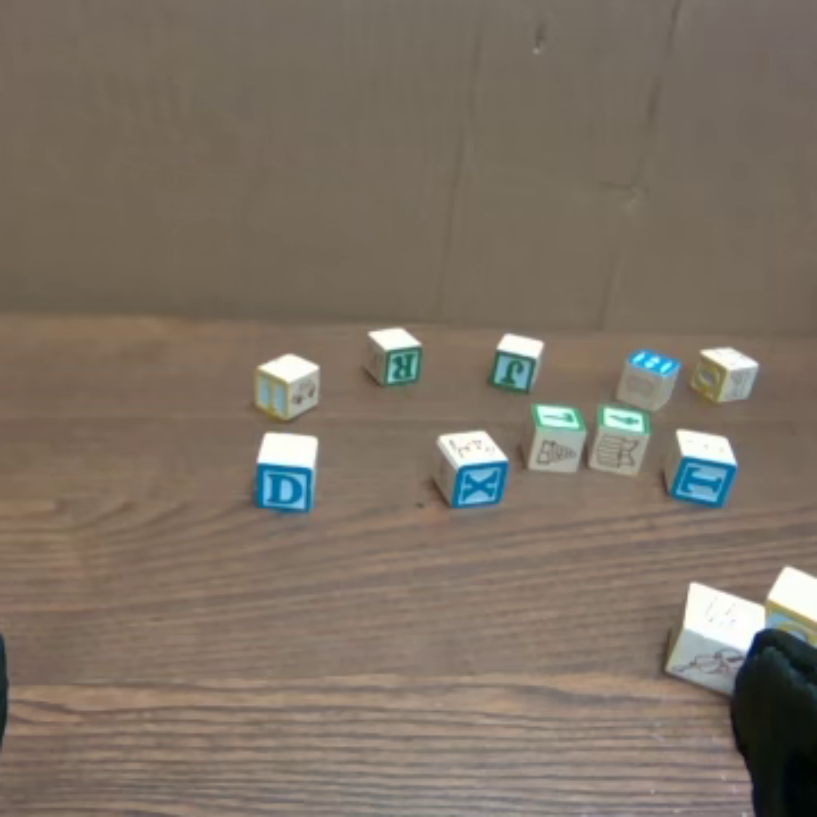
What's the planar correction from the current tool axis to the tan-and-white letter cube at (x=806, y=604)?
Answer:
7.8 in right and 5.5 in down
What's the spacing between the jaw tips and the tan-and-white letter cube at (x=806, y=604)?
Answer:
approximately 11.8 in
